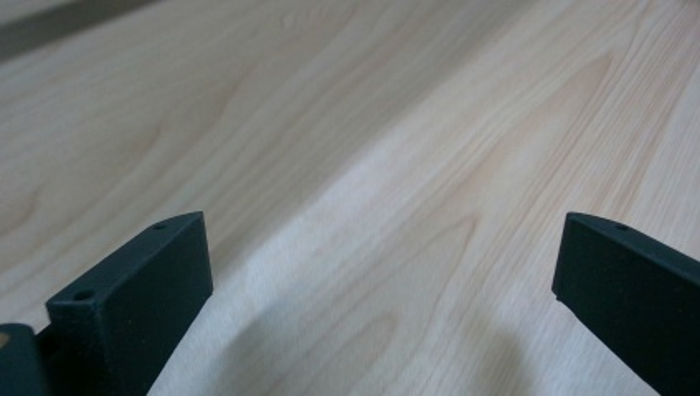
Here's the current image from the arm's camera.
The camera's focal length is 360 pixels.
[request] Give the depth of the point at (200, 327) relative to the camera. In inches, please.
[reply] about 4.4 in
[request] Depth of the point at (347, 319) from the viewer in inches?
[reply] about 4.5 in
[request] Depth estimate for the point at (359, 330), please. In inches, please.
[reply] about 4.4 in
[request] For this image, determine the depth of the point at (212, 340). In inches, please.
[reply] about 4.3 in
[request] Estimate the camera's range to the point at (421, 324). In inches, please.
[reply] about 4.5 in
